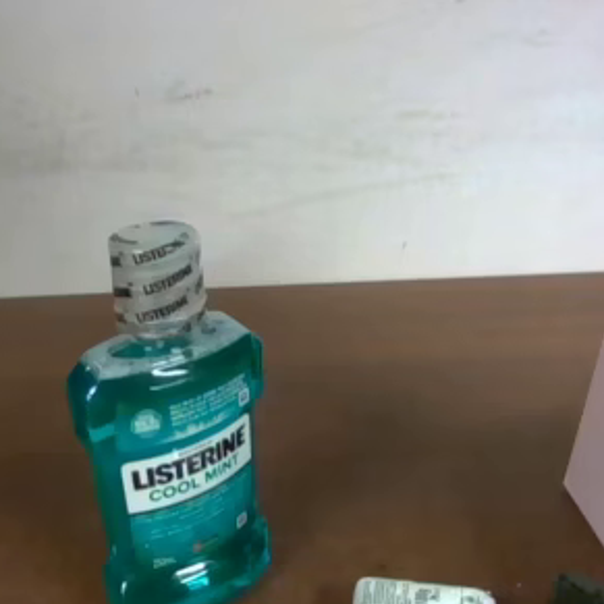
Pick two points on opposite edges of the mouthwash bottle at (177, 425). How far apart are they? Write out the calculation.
Physical span ≈ 6.8 cm
Edge pixels: (76, 433), (252, 420)
Span in the image = √((252 - 76)² + (433 - 420)²) = 176 px
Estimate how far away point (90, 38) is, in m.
0.520
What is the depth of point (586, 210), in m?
0.585
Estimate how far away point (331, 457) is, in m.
0.398
